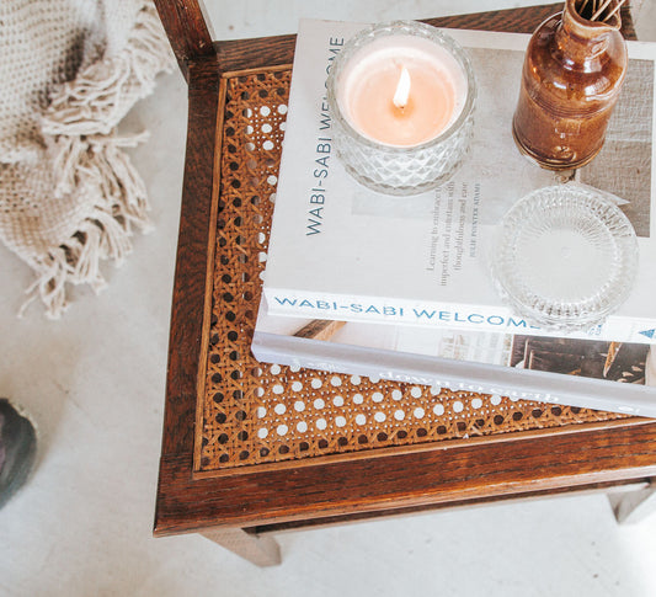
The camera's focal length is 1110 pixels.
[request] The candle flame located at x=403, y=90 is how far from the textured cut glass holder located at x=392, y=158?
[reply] Roughly 4 centimetres
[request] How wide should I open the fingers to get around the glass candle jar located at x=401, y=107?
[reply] Roughly 9 centimetres
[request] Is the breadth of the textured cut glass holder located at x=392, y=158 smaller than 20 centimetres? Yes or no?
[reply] Yes
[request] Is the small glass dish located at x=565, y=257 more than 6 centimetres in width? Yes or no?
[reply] Yes
